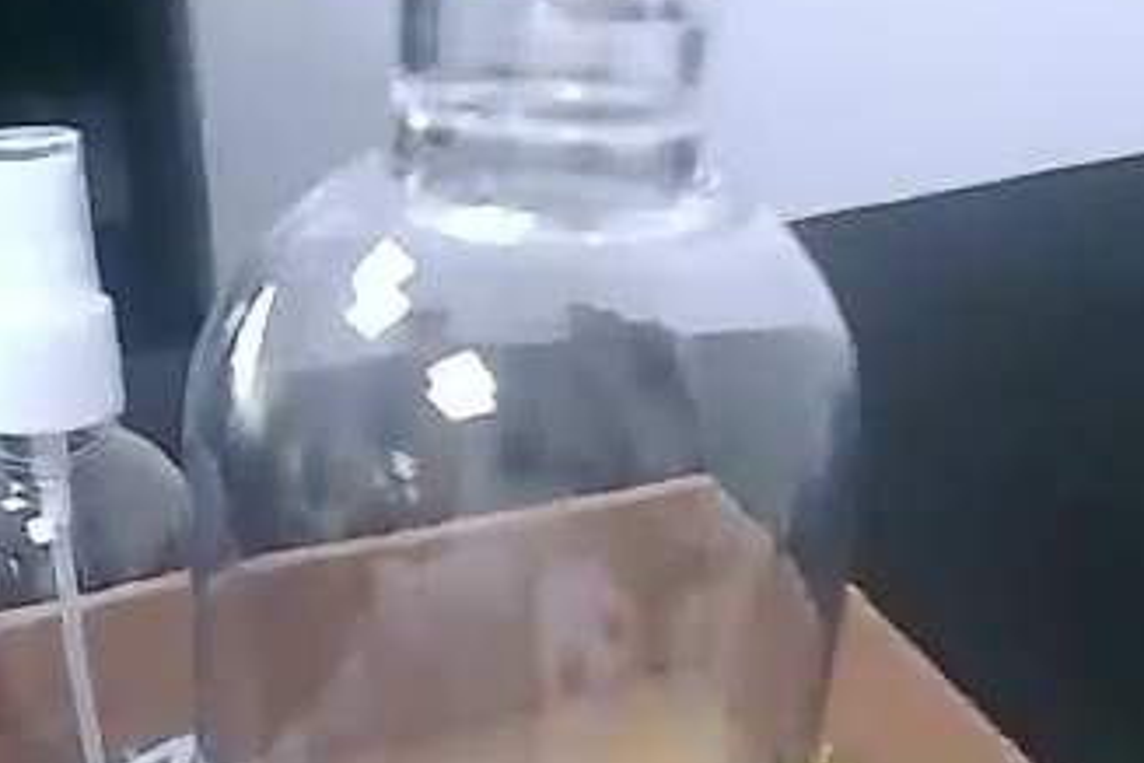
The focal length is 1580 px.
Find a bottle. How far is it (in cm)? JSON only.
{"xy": [523, 425], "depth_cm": 8.6}
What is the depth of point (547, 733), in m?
0.09
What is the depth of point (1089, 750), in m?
0.34
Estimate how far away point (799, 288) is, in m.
0.09
